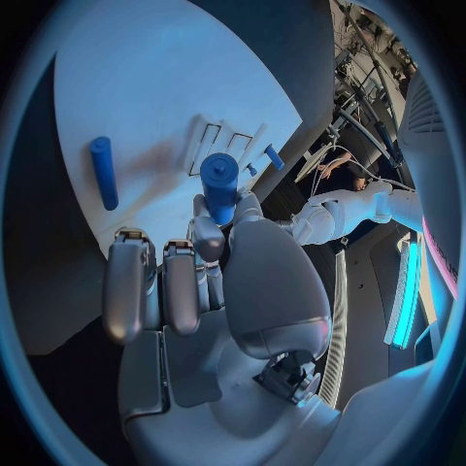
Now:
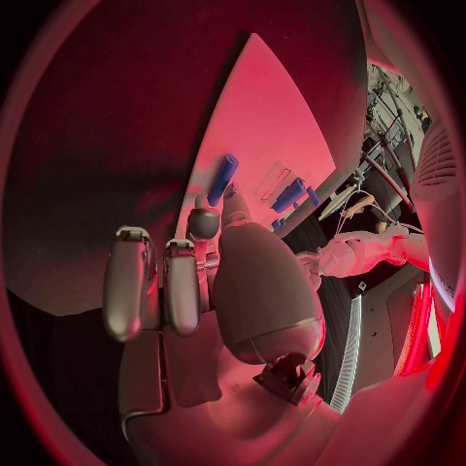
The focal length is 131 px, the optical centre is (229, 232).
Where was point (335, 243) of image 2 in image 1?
[310, 207]
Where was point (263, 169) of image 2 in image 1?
[176, 135]
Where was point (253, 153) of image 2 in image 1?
[144, 119]
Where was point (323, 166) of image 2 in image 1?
[284, 118]
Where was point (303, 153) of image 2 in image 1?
[242, 100]
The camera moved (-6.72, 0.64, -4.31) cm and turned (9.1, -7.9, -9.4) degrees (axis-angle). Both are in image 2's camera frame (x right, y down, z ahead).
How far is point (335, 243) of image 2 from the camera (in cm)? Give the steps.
Match in image 1: (310, 207)
Lens distortion: too large to triangulate
Depth by eye: about 33.1 cm
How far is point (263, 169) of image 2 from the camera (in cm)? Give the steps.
Match in image 1: (176, 135)
Lens distortion: too large to triangulate
Depth by eye: about 16.0 cm
